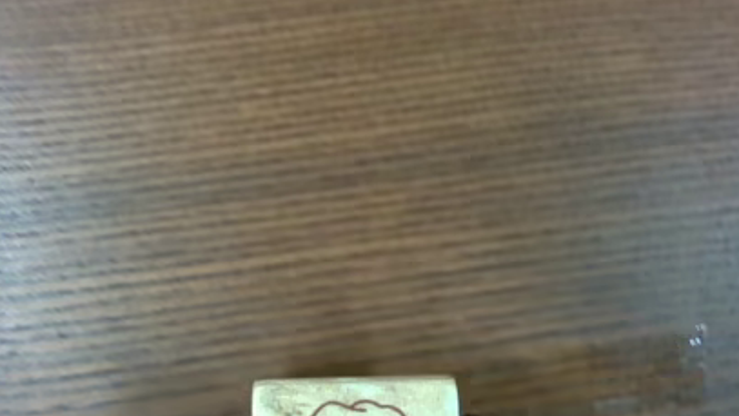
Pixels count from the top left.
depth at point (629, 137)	0.13 metres.
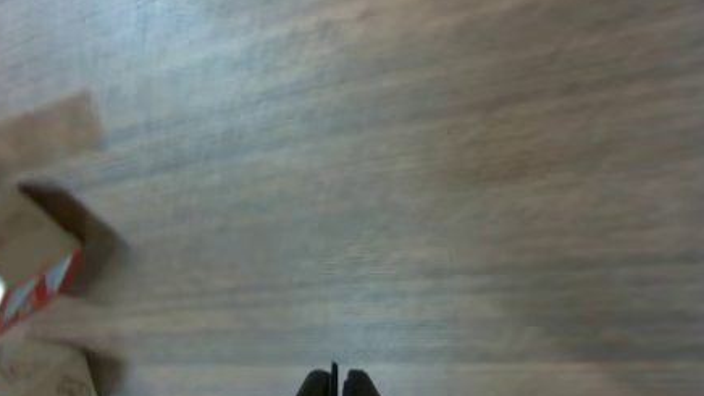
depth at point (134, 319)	0.17 metres.
